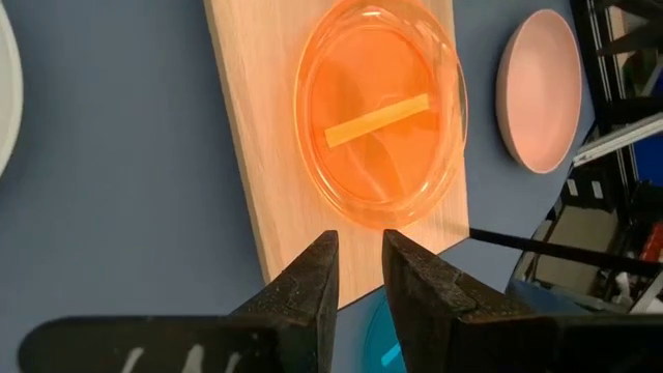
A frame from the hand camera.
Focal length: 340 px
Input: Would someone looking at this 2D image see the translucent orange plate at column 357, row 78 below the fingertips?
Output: No.
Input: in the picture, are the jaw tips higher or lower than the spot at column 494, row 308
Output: The jaw tips are higher in the picture.
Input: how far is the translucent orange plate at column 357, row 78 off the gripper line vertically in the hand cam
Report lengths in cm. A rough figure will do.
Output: Offset is 5 cm up.
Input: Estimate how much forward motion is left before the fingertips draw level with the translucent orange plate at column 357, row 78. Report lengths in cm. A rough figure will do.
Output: 14 cm.
